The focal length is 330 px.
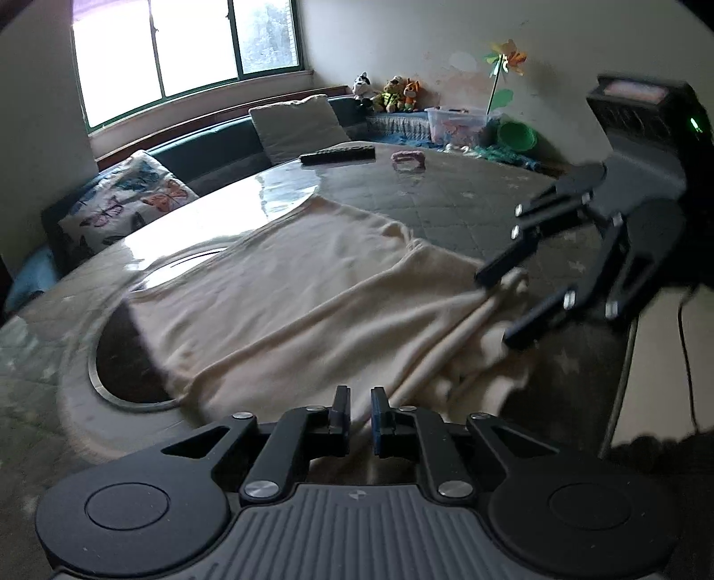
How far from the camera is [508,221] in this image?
372 mm

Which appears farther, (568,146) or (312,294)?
(568,146)

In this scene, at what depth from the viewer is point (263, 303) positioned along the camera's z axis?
29.0 centimetres

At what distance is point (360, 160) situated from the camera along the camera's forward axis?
2.098ft

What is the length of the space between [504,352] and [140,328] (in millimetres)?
312

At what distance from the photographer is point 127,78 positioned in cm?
155.1

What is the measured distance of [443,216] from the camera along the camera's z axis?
0.392m

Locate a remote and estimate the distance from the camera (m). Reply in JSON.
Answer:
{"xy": [337, 155], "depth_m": 0.653}

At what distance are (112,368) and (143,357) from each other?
38mm

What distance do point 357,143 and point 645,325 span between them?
0.756 metres

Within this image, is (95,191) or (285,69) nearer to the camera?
(95,191)

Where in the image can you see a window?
[188, 49]

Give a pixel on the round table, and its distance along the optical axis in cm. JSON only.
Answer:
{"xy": [446, 192], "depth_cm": 45.8}

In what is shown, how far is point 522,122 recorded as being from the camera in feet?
5.266

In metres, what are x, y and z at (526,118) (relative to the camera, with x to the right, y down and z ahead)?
(1.014, -1.191, 1.584)

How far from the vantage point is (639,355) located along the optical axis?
19.4cm

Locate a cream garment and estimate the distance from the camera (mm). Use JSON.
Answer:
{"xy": [286, 290], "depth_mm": 298}

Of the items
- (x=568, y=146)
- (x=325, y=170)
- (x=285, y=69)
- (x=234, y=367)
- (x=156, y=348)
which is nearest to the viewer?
(x=234, y=367)

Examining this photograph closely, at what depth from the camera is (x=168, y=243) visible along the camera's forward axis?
0.432m

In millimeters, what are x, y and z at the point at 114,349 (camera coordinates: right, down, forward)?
(-247, 36, 268)

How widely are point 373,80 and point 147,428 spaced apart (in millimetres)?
2781
